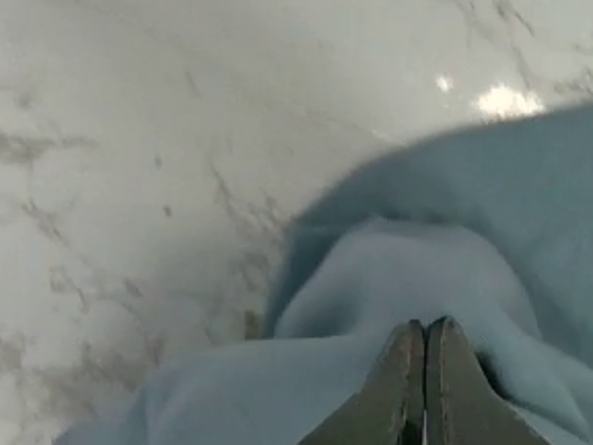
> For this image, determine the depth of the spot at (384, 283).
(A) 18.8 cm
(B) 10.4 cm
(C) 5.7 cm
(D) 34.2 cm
(D)
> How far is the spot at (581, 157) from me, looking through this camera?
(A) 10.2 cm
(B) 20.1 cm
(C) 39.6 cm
(C)
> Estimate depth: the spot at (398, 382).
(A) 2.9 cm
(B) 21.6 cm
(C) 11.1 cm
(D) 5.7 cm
(C)
